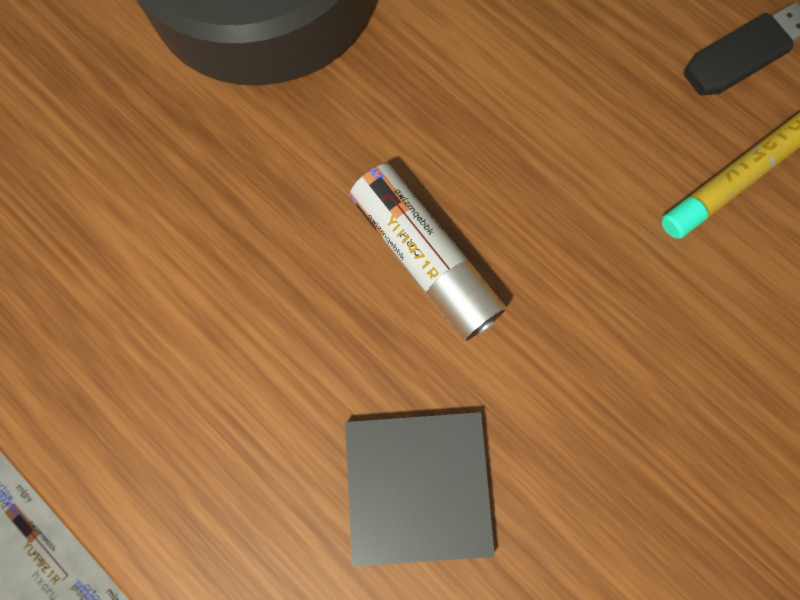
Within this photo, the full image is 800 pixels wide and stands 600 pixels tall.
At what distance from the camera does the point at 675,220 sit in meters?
0.231

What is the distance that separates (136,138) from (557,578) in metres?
0.215

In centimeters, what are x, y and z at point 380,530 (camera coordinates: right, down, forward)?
(-0.6, 7.4, 21.6)

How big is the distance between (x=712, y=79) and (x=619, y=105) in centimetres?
3.3

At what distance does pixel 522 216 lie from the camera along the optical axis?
243 mm

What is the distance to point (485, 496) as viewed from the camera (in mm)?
217

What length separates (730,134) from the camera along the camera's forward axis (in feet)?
0.811

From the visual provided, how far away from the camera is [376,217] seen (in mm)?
229

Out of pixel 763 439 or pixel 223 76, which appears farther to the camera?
pixel 223 76

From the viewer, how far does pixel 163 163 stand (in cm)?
25.2

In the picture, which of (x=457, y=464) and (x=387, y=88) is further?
(x=387, y=88)

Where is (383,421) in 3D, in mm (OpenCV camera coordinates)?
(-5, 40, 223)

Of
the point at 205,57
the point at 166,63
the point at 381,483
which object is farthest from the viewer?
the point at 166,63

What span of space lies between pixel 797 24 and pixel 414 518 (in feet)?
0.738

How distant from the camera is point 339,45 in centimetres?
25.1

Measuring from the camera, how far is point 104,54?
263 millimetres

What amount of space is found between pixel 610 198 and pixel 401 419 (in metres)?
0.109

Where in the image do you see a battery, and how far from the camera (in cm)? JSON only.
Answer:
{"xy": [427, 252], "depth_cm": 22.2}

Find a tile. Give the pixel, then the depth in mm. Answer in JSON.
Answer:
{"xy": [418, 490], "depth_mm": 218}
